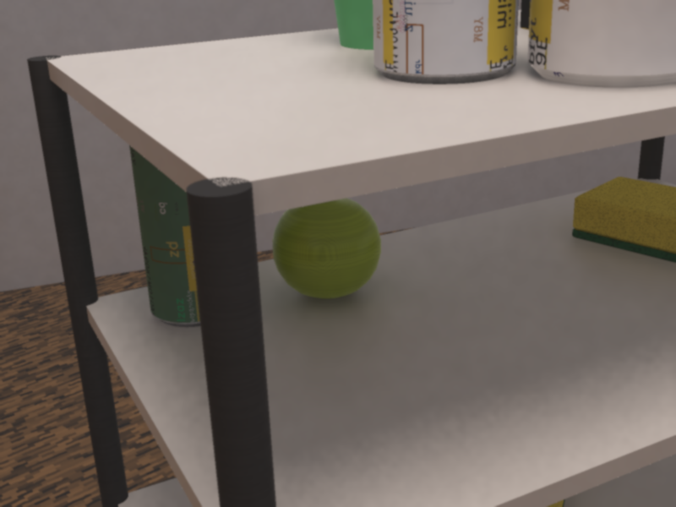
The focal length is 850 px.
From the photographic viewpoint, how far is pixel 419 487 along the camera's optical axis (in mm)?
359

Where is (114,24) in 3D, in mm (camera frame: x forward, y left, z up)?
(3732, 977, 999)

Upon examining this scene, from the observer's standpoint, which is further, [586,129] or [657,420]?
[657,420]

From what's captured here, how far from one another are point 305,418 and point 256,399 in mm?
151

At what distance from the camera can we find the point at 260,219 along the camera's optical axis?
14.006 feet

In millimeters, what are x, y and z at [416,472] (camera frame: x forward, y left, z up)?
(369, -34, -95)

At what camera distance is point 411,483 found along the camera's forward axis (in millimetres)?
362

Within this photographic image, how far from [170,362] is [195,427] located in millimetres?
69

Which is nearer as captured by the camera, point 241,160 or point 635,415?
point 241,160

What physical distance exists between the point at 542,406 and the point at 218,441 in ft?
0.654

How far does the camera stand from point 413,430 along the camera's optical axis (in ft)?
1.308

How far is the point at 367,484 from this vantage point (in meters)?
0.362

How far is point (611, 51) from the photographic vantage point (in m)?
0.347

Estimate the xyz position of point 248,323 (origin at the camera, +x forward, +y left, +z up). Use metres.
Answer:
(0.255, 0.027, -0.021)

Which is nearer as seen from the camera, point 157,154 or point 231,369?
point 231,369

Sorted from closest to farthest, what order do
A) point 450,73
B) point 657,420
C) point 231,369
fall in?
point 231,369 < point 450,73 < point 657,420

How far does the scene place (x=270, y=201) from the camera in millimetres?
255

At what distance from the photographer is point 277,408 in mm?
421

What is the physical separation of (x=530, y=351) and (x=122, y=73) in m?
0.260

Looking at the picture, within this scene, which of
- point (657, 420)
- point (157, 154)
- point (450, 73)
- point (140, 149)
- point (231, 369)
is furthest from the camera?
point (657, 420)

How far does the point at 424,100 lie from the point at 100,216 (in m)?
3.833

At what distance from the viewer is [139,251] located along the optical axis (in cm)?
412.1
